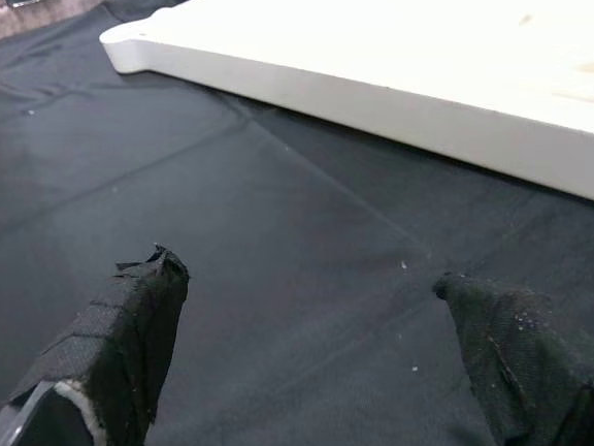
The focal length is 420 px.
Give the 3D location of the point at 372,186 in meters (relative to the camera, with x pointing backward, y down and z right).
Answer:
(-0.258, -0.023, 0.046)

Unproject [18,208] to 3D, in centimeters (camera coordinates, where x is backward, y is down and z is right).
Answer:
(-30.1, -1.1, -20.6)

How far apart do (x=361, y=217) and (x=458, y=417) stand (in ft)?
0.384

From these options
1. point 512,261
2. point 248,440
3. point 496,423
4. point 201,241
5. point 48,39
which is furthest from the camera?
point 48,39

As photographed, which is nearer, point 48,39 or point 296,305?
point 296,305

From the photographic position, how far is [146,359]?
0.078 m

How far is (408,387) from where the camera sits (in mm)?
165

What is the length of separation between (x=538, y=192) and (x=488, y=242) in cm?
4.6

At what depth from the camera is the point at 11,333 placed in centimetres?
21.9

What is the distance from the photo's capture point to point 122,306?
74mm

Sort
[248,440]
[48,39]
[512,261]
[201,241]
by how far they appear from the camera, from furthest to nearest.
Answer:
[48,39] > [201,241] > [512,261] > [248,440]

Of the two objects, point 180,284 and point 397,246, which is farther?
point 397,246

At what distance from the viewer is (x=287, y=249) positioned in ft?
0.761

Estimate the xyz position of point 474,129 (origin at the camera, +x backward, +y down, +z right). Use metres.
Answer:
(-0.223, -0.050, 0.095)

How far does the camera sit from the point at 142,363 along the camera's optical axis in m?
0.076

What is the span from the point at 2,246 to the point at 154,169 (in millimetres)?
112

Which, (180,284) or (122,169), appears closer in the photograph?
(180,284)

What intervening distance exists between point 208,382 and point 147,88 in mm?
336

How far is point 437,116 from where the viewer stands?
0.765 ft

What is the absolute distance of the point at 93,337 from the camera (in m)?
0.066

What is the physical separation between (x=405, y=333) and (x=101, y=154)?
28.3 cm

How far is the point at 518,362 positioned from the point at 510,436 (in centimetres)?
1.3

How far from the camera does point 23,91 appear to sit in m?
0.466
